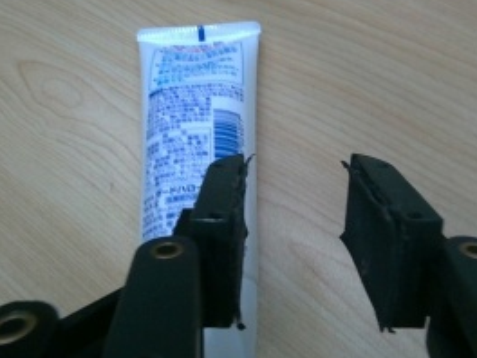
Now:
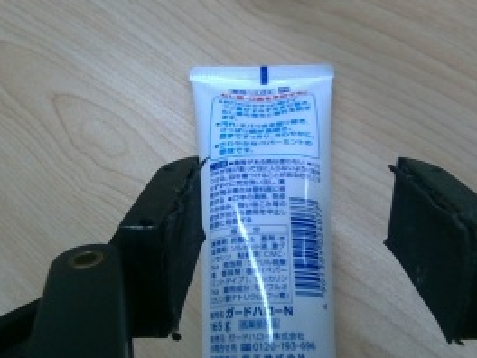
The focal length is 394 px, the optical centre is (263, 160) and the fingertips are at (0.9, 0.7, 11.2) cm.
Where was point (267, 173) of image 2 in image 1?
[196, 93]
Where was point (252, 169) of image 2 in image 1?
[183, 91]
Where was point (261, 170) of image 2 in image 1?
[190, 92]
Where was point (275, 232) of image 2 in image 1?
[199, 132]
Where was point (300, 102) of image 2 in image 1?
[230, 47]
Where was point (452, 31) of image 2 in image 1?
out of view
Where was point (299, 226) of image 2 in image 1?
[221, 131]
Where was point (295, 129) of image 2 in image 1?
[222, 64]
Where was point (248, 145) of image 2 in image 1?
[181, 77]
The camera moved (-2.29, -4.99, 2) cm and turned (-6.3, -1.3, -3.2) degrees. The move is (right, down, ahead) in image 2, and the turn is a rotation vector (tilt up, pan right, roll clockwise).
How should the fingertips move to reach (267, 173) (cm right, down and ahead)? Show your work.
Same point in image 1: (196, 93)
Lens distortion: small
Without the rotation = (196, 93) rotated by (6.3, 1.3, 3.2) degrees = (209, 44)
Parallax in y = 44 - 173 = -129 px
Pixels from centre = 44 - 160 = -116 px
Depth = (focal length × move down - pixels from centre × move ahead) / parallax = (394 × (-4.99) - (-116) × 2) / (-129) = (-1966.06 - (-232)) / (-129) = -1734.06 / (-129) = 13.4 cm
Right of the camera = (x - centre x) × depth / focal length = (267 - 263) × 13.4 / 394 = 0.1 cm
Down from the camera = (y - centre y) × depth / focal length = (173 - 160) × 13.4 / 394 = 0.4 cm
Offset = (right, down, depth) - fingertips = (0.1, 0.4, 13.4) - (0.9, 0.7, 11.2) = (-0.8, -0.3, 2.2) cm
Is that point where the fingertips would close? no
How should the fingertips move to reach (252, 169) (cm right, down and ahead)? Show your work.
Same point in image 1: (183, 91)
Lens distortion: small
Without the rotation = (183, 91) rotated by (6.3, 1.3, 3.2) degrees = (196, 41)
Parallax in y = 41 - 169 = -128 px
Pixels from centre = 41 - 160 = -119 px
Depth = (focal length × move down - pixels from centre × move ahead) / parallax = (394 × (-4.99) - (-119) × 2) / (-128) = (-1966.06 - (-238)) / (-128) = -1728.06 / (-128) = 13.5 cm
Right of the camera = (x - centre x) × depth / focal length = (252 - 263) × 13.5 / 394 = -0.4 cm
Down from the camera = (y - centre y) × depth / focal length = (169 - 160) × 13.5 / 394 = 0.3 cm
Offset = (right, down, depth) - fingertips = (-0.4, 0.3, 13.5) - (0.9, 0.7, 11.2) = (-1.3, -0.4, 2.3) cm
Is that point where the fingertips would close? no
